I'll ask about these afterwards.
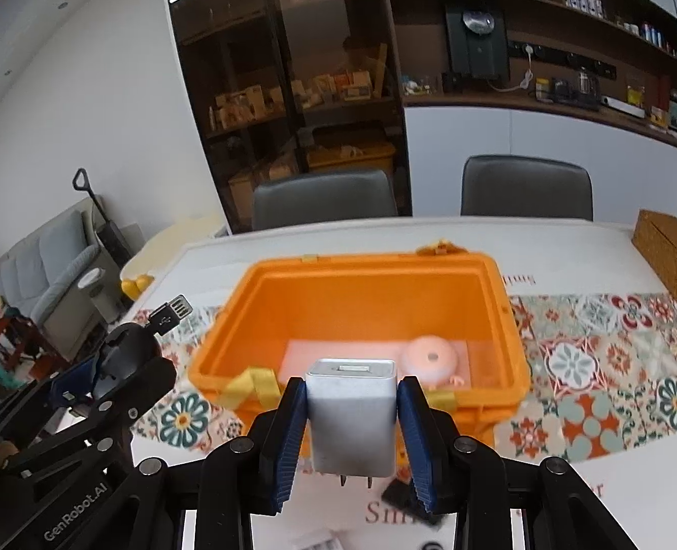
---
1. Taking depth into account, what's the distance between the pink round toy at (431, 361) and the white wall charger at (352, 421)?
Approximately 26.4 centimetres
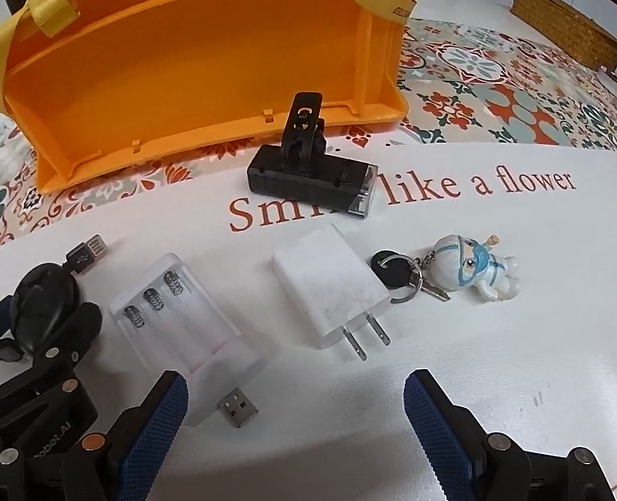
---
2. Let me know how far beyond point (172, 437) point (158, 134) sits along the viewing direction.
Approximately 11.7 centimetres
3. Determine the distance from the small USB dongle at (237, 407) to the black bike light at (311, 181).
Approximately 11.8 centimetres
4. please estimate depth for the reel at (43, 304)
Approximately 13.6 centimetres
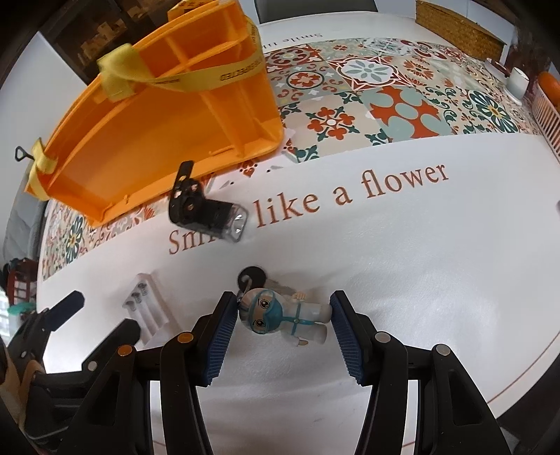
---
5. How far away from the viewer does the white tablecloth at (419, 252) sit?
Approximately 14.0 centimetres
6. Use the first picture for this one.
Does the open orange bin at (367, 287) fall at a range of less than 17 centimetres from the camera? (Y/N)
N
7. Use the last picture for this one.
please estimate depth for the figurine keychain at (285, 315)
Approximately 10.6 centimetres
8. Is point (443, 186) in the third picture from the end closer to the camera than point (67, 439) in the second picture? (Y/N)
N
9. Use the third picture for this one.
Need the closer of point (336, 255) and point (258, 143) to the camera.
Point (336, 255)
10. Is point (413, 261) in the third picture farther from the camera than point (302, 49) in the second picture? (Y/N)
N
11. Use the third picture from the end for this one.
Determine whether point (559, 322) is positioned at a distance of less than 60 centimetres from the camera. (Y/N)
Y
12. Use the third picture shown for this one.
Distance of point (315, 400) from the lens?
Approximately 12.5 centimetres
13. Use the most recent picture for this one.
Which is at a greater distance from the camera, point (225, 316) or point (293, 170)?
Point (293, 170)
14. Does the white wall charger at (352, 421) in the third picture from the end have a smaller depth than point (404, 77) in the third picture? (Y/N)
Y
